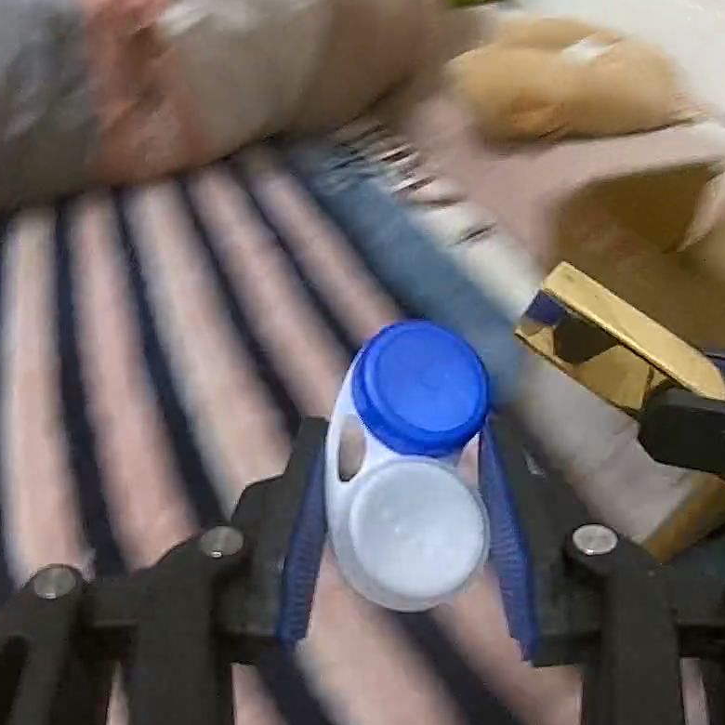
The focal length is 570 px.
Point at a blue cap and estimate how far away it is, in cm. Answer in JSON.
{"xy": [421, 392], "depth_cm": 12.0}
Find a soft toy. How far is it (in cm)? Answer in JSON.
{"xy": [556, 77], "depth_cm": 56.3}
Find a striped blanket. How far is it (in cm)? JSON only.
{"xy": [75, 379], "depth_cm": 34.7}
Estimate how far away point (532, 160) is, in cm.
57.3
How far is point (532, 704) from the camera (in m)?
0.218
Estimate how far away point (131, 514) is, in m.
0.275
